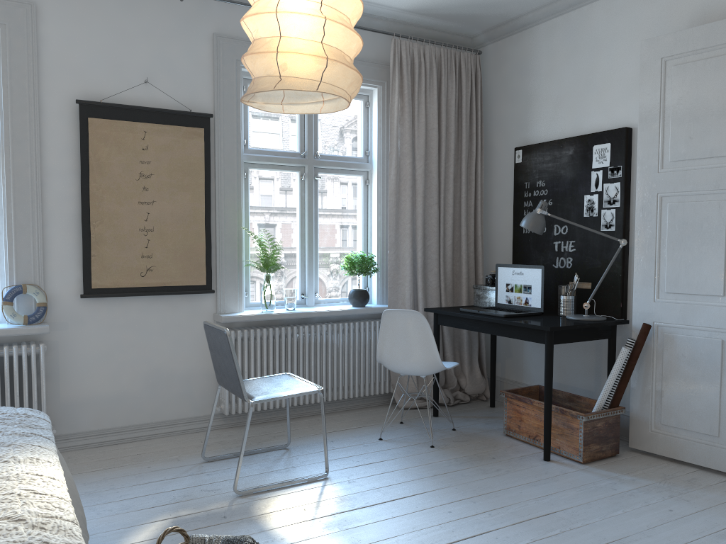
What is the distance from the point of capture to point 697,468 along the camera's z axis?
3378 mm

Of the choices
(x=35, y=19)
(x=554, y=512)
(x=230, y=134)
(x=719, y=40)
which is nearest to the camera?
(x=554, y=512)

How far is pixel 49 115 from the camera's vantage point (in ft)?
11.6

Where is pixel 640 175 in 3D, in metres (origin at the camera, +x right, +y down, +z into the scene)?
(1.57, -0.61, 3.56)

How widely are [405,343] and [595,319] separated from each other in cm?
112

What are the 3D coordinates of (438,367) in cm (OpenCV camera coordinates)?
(45, 50, 374)

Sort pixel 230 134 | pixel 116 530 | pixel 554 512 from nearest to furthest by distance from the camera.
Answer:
pixel 116 530, pixel 554 512, pixel 230 134

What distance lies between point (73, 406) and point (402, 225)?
2430mm

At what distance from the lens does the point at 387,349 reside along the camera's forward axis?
3.81 m

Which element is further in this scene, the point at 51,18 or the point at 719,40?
the point at 51,18

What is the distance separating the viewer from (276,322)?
14.1 ft

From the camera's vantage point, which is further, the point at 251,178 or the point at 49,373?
the point at 251,178

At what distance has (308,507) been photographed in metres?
2.87

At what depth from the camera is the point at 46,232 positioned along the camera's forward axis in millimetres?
3570

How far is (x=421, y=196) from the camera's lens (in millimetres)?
4504

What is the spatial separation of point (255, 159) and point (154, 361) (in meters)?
1.48

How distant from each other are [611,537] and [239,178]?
9.65ft

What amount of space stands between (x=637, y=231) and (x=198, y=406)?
288 centimetres

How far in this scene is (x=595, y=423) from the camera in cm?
347

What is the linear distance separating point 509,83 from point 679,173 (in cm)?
169

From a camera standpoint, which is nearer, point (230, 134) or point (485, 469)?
point (485, 469)

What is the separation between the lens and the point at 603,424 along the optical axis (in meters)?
3.50

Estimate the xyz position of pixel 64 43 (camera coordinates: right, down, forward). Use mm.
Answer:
(-1695, -1362, 3565)
